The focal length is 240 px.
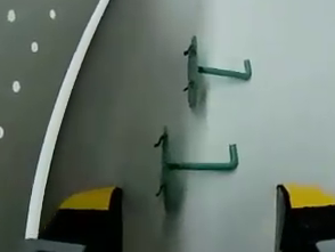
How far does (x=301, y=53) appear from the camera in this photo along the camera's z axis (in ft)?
0.496

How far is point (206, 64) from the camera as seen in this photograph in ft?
0.518

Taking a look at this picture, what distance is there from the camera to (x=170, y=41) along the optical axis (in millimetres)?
168

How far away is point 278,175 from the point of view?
5.02 inches

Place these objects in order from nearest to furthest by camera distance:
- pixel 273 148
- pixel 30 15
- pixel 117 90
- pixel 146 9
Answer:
pixel 30 15 → pixel 273 148 → pixel 117 90 → pixel 146 9

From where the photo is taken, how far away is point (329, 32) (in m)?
0.155

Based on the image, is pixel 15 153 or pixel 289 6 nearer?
pixel 15 153

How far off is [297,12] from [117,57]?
0.153 m

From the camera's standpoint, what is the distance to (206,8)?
176mm

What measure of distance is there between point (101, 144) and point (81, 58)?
0.070m

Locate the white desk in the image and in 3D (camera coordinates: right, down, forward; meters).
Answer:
(330, 48), at (0.128, -0.056, 0.150)

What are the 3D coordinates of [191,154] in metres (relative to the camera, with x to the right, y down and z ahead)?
(0.014, 0.017, 0.139)

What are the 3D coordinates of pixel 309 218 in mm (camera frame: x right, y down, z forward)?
(52, 39, 77)

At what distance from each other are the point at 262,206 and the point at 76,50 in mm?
160

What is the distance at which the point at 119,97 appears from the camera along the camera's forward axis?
157 mm

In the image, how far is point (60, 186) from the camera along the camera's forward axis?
0.141 meters

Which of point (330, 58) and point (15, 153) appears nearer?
point (15, 153)

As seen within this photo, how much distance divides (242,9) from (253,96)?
80mm
